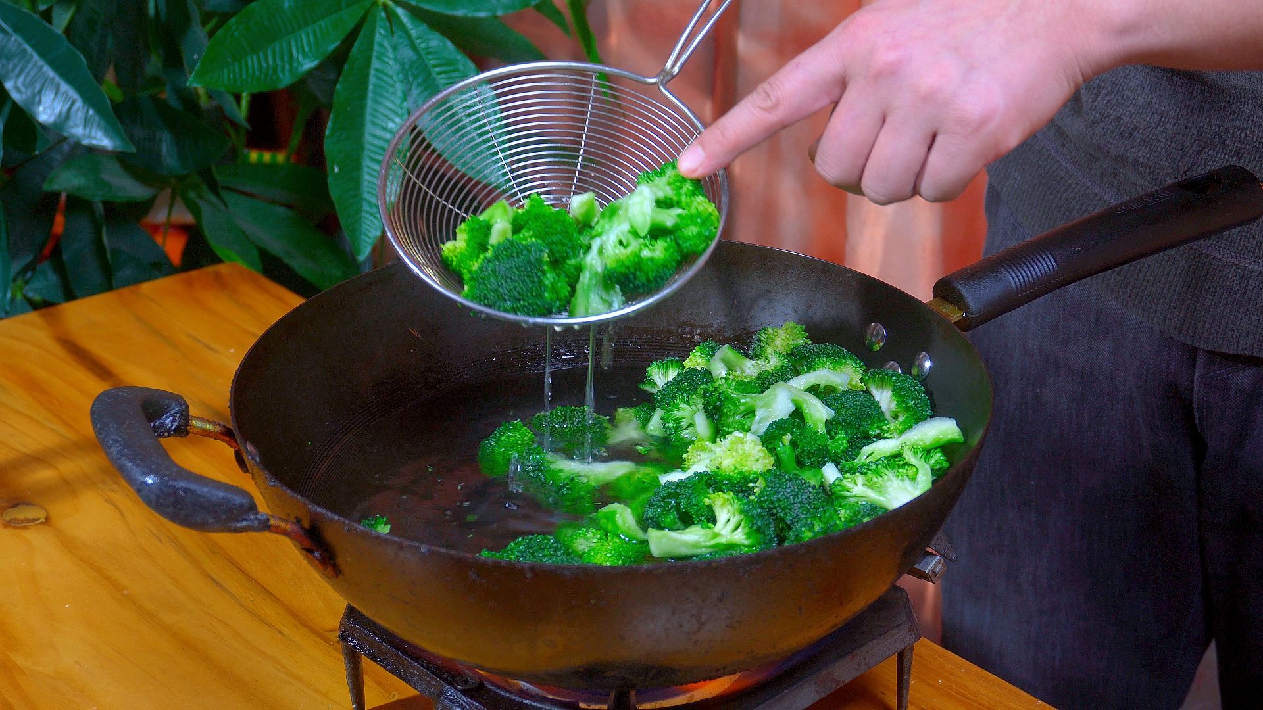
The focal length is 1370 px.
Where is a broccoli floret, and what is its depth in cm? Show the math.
Pixel: (719, 533)
Edge pixels: (649, 546), (771, 518)
Apparent span = sqrt((771 - 649)^2 + (546 - 518)^2) = 125 px
Actual span: about 5.8 cm
Distance = focal length * actual span / apparent span = 1370 * 5.8 / 125 = 63.6 cm
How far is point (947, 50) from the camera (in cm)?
64.8
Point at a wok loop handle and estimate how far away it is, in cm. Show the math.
Pixel: (174, 483)
Edge pixels: (96, 400), (336, 574)
Apparent span = sqrt((336 - 96)^2 + (574 - 400)^2) = 296 px
Actual span: about 12.0 cm
Distance = focal length * actual span / apparent span = 1370 * 12.0 / 296 = 55.5 cm
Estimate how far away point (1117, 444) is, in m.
0.921
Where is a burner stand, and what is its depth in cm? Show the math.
Pixel: (777, 693)
Edge pixels: (347, 677), (908, 657)
Apparent span = sqrt((908 - 347)^2 + (677 - 657)^2) = 561 px
Actual span: about 26.1 cm
Distance = focal length * actual span / apparent span = 1370 * 26.1 / 561 = 63.7 cm
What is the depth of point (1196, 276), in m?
0.827
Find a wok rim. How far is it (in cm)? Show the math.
Pixel: (583, 567)
Edge pixels: (248, 460), (980, 441)
Apparent span = sqrt((980 - 248)^2 + (460 - 441)^2) = 732 px
Actual span: about 29.8 cm
Distance = focal length * actual span / apparent span = 1370 * 29.8 / 732 = 55.8 cm
